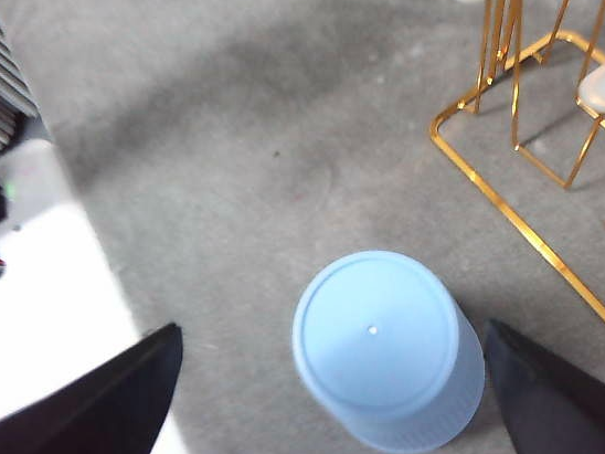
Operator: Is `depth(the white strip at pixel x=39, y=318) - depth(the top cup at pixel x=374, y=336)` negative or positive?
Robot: Positive
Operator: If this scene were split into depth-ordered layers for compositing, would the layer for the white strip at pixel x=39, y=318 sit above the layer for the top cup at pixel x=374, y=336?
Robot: No
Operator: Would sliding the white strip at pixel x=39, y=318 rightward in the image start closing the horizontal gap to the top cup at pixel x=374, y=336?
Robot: Yes
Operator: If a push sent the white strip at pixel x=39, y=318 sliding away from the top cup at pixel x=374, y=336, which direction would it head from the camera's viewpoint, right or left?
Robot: Left
